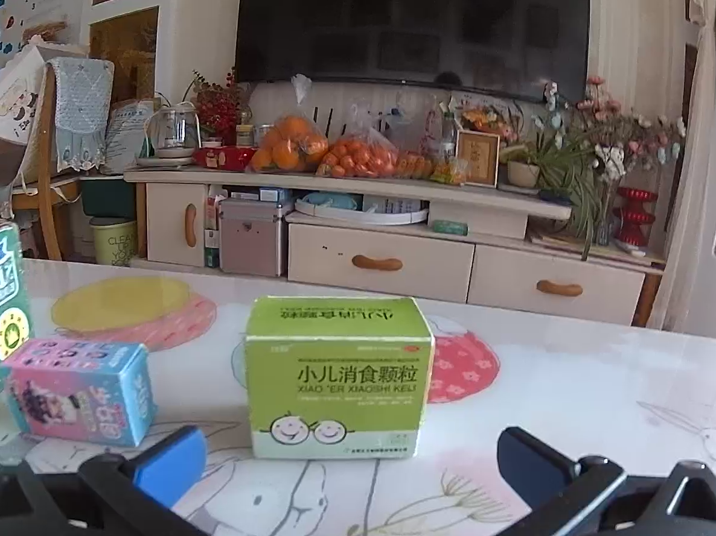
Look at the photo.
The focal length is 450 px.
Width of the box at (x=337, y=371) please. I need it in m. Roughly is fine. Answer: About 0.08 m, judging by the image.
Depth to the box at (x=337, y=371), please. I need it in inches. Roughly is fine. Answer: 7 in, roughly.
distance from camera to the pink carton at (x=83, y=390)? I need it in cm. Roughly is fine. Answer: I'd say 19 cm.
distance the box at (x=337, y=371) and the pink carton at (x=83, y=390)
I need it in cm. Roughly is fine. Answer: Best guess: 12 cm.
